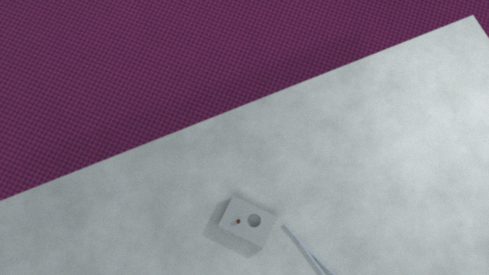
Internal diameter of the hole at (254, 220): 2.3 centimetres
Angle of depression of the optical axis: 72°
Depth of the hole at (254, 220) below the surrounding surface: 1.3 centimetres
